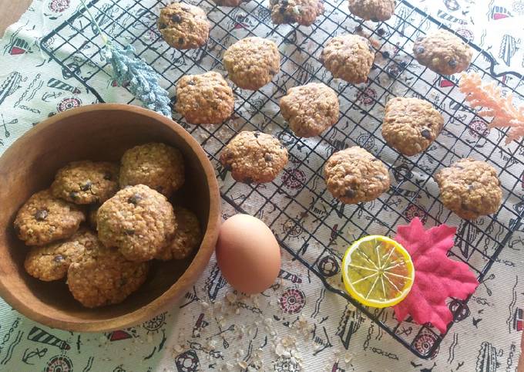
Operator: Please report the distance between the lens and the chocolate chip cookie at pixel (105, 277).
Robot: 0.456 m.
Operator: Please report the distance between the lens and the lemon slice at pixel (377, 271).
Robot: 0.492 m.
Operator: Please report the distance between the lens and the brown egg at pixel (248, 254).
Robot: 0.477 m.
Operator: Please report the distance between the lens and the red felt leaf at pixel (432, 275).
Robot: 0.503 m.
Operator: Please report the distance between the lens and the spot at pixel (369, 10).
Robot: 0.576 m.
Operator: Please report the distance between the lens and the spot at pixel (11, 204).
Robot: 0.465 m.
